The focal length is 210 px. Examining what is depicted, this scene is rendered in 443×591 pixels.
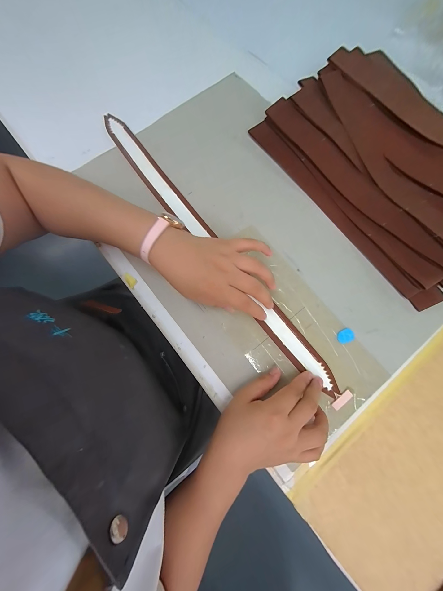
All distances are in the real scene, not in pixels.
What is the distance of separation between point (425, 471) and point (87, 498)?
1.180 ft

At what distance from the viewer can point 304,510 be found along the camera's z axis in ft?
0.81

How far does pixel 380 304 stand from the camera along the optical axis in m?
0.29

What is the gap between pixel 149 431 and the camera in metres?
0.22

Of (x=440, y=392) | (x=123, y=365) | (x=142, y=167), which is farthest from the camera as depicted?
(x=142, y=167)

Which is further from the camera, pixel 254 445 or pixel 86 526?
pixel 254 445

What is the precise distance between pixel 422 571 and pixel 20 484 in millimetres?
411

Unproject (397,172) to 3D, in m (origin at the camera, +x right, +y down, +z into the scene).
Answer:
(0.270, -0.188, 0.319)

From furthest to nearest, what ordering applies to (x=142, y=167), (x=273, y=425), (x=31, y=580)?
(x=142, y=167) > (x=273, y=425) > (x=31, y=580)

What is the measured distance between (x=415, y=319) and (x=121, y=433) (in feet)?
1.25

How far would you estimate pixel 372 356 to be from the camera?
281 millimetres

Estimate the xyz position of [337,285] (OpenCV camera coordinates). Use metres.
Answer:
(0.166, -0.014, 0.298)

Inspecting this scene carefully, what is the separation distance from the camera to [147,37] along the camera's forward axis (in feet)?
2.31

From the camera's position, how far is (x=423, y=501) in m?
0.24

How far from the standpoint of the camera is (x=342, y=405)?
267mm

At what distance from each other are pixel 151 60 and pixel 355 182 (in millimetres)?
965

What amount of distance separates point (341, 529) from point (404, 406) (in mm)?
162

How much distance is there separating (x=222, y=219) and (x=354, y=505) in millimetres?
406

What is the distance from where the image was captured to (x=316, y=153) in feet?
1.05

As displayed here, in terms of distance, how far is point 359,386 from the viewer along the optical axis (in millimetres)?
273

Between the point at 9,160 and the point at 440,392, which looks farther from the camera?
the point at 440,392

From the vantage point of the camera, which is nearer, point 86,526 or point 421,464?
point 86,526

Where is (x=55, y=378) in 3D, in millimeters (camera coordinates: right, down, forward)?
(-128, 64, 161)
